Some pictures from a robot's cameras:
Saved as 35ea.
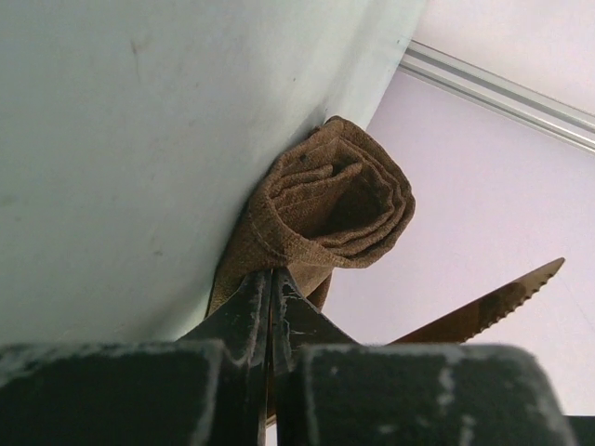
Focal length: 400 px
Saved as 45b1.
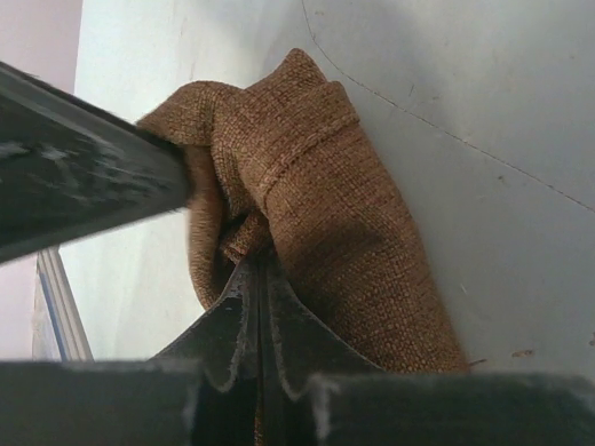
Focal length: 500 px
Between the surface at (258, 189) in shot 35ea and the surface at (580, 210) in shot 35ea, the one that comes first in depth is the surface at (258, 189) in shot 35ea.
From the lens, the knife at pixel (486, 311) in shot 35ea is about 133 millimeters away.
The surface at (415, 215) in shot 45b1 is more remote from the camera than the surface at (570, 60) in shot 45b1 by 29 millimeters.
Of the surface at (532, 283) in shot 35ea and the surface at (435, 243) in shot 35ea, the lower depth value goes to the surface at (532, 283) in shot 35ea.
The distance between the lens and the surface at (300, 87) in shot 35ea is 120 millimeters.
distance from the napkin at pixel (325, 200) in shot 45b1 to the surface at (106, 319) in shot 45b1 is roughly 273 millimeters
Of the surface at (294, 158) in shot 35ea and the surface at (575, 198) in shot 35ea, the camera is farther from the surface at (575, 198) in shot 35ea.
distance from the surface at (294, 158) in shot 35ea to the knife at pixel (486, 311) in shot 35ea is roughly 81 millimeters
